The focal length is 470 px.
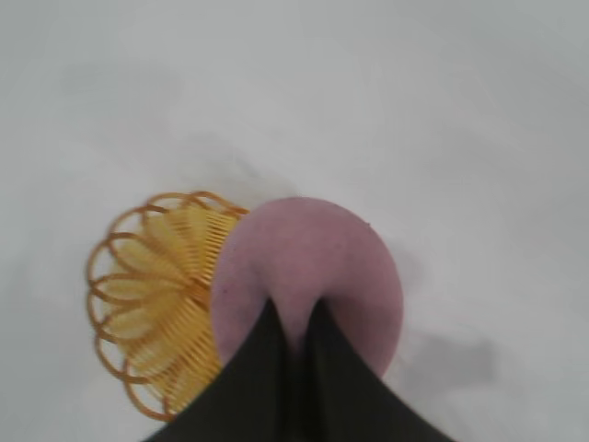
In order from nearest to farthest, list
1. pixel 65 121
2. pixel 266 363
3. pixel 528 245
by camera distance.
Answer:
pixel 266 363, pixel 528 245, pixel 65 121

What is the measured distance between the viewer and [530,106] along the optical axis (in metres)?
0.296

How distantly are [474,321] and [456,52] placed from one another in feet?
0.562

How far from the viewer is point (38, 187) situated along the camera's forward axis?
334mm

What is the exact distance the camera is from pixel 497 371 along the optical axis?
0.875 ft

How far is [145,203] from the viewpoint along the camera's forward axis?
0.312m

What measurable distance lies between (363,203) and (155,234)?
0.428 feet

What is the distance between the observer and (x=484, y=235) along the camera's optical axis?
11.11 inches

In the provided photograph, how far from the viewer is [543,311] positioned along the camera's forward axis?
269mm

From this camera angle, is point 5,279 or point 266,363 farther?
point 5,279

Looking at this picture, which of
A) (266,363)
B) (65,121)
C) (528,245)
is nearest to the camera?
(266,363)

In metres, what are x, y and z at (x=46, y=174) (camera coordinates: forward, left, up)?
(0.335, 0.176, 0.026)

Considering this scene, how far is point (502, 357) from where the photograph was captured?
0.878 feet

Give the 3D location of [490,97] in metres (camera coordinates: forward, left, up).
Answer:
(0.300, -0.122, 0.072)

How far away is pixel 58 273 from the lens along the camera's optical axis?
0.319m

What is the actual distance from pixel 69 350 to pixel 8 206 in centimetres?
11.2

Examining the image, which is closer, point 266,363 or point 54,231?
point 266,363

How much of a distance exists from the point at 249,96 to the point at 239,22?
57 mm

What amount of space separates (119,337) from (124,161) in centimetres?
12.2

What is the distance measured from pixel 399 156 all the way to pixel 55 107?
0.811 feet

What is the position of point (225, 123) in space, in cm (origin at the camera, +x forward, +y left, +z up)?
(32.3, 4.9, 6.0)

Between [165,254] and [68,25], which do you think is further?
[68,25]

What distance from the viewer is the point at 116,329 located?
0.897 ft
